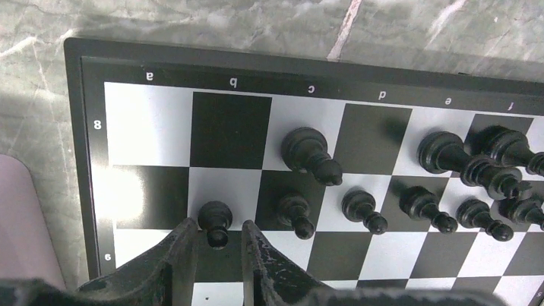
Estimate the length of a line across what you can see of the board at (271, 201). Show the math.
Physical size ≈ 20.4 cm
Edges: (81, 201), (492, 201)
Size in pixels = 492 - 81 = 411 px
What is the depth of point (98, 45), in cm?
11.7
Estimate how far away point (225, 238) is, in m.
0.144
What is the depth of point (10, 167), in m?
0.139
